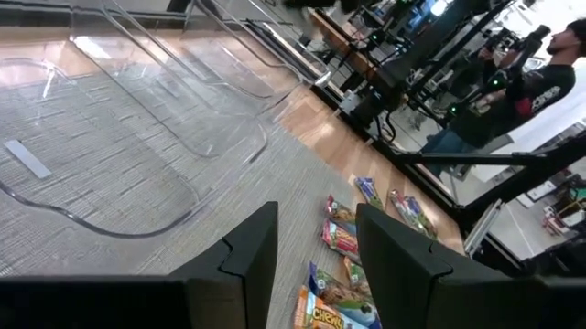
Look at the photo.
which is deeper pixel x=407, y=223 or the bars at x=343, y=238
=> pixel x=407, y=223
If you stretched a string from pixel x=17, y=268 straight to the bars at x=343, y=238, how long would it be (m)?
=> around 0.305 metres
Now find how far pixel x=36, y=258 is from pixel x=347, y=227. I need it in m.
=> around 0.324 metres
